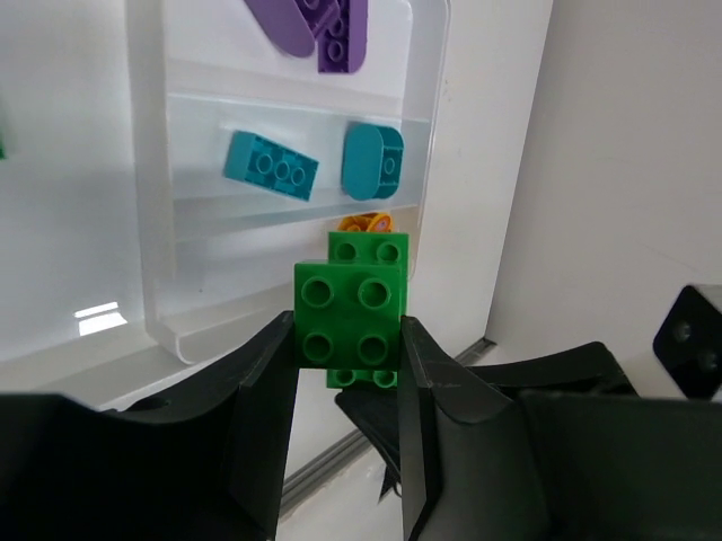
1. Would rotating the camera to the left push the white tray seen at 223,241 further from the centre of view?
A. no B. yes
A
2. Which half of a mirrored copy of this photo contains the part of the white tray seen at 223,241, left or right?
A. left B. right
B
